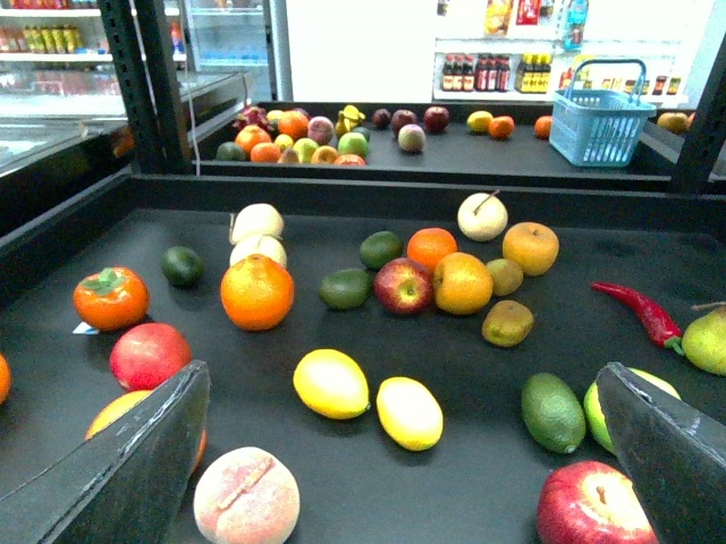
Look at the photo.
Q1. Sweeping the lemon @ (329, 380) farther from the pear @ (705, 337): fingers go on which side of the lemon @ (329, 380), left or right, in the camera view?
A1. right

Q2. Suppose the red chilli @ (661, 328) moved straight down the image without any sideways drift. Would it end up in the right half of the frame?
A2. yes

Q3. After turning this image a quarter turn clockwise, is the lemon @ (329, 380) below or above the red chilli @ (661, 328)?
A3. above

